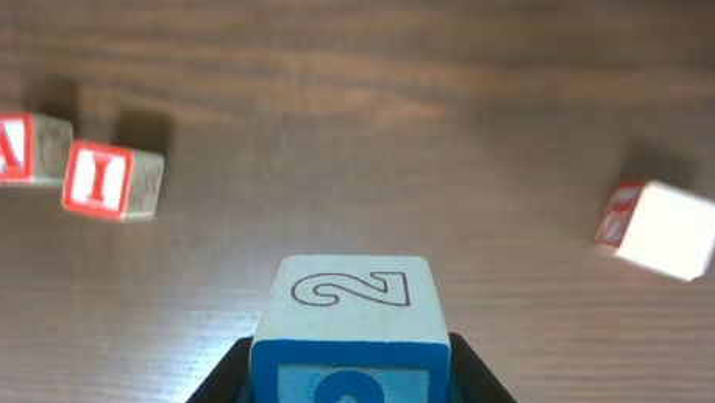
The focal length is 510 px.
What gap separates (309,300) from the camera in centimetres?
8.5

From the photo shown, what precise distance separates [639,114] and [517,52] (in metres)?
0.060

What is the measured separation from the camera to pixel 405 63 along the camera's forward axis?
23.5 cm

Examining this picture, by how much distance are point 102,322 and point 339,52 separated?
0.176m

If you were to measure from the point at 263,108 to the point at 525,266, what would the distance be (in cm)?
14.1

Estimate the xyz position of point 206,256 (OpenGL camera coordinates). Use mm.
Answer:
(-73, -27, -242)

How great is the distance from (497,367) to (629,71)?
0.145 metres

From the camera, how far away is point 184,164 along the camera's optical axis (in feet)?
0.797

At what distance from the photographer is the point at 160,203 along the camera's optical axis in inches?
9.60

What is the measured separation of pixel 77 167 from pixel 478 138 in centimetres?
17.8

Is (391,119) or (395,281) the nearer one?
(395,281)

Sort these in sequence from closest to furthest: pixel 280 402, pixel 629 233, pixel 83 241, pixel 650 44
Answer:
pixel 280 402
pixel 629 233
pixel 650 44
pixel 83 241

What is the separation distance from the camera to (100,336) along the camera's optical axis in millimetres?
246

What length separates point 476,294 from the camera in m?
0.233

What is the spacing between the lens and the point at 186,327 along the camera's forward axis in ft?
0.797

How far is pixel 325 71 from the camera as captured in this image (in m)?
0.238

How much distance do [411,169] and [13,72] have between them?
0.682 feet

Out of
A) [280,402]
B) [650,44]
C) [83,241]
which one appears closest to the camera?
[280,402]

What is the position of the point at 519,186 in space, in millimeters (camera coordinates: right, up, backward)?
(73, 7, -231)

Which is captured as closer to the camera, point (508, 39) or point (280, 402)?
point (280, 402)

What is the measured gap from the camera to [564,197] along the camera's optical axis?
230 mm

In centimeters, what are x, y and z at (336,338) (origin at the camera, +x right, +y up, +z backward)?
(-0.3, -2.0, -7.4)

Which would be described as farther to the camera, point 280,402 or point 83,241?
point 83,241
